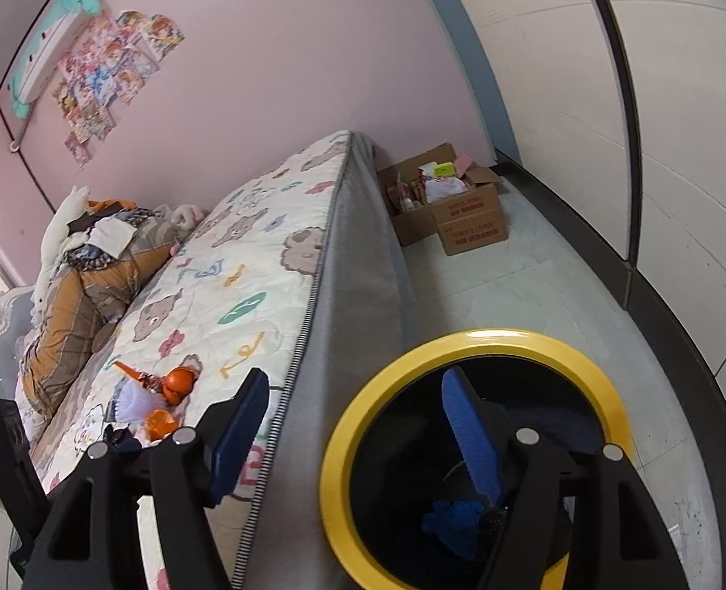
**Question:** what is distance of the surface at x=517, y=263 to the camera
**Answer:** 1.10 m

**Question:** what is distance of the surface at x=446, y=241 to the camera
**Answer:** 1.26 m

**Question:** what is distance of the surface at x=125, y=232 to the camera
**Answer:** 1.22 m

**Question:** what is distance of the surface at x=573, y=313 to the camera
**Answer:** 0.84 m

